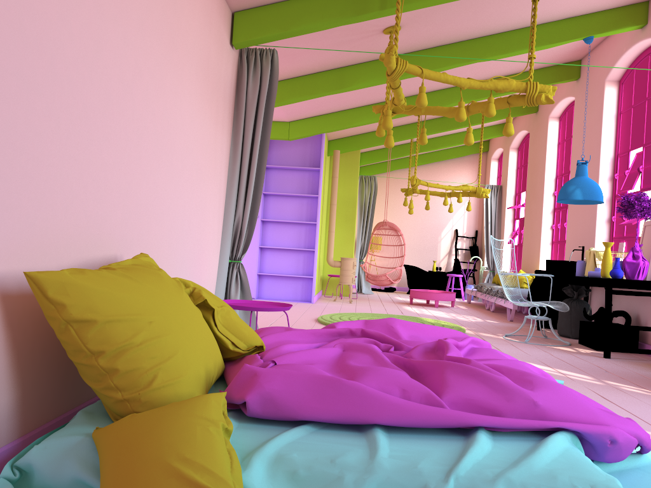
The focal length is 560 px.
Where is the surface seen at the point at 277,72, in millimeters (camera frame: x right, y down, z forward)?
(-446, -1653, 5239)

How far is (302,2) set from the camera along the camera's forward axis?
4.89 m

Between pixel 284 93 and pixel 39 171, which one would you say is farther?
pixel 284 93

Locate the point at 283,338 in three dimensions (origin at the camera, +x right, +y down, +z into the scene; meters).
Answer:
(-0.23, 0.48, 3.08)

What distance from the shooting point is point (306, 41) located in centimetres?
589

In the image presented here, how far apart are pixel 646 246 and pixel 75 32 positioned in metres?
6.09

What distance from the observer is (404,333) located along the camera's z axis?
3472 millimetres

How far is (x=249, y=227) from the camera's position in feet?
17.3

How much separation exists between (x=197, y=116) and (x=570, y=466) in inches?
130

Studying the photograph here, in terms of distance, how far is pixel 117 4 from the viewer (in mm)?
2717

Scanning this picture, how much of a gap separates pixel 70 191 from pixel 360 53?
4866mm

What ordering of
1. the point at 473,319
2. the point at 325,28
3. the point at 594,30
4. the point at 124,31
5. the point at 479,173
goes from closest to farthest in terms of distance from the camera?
the point at 124,31 < the point at 325,28 < the point at 594,30 < the point at 473,319 < the point at 479,173

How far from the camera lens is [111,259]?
2835 millimetres

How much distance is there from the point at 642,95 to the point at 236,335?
21.9ft

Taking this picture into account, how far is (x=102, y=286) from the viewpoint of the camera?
204cm

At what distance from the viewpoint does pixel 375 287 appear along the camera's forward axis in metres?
15.1

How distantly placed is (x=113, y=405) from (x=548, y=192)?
9.53 m

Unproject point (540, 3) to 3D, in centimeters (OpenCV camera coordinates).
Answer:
(233, -268, 612)

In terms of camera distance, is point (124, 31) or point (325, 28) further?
point (325, 28)

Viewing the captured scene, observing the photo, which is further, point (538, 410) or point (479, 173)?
point (479, 173)

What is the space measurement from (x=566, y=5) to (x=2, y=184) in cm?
634

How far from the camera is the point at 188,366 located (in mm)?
2129

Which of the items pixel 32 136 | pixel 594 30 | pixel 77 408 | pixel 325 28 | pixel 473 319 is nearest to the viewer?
pixel 32 136
